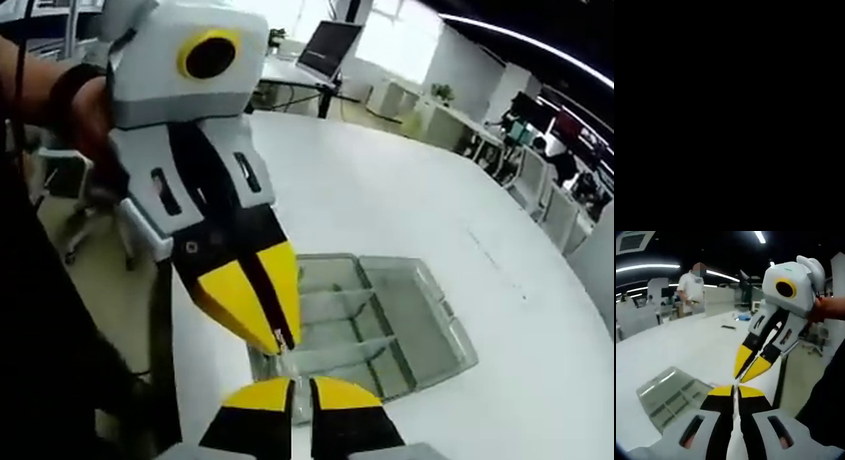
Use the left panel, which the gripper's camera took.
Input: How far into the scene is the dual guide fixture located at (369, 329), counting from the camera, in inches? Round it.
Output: Maybe 11 in.
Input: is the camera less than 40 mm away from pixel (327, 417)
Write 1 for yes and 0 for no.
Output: 0
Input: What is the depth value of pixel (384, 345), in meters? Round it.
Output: It's 0.24 m away.
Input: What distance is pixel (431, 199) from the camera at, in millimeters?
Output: Looks like 609 mm.
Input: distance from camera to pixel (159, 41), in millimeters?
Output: Estimated at 78 mm.
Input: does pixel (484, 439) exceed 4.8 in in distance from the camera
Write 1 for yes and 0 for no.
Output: 1
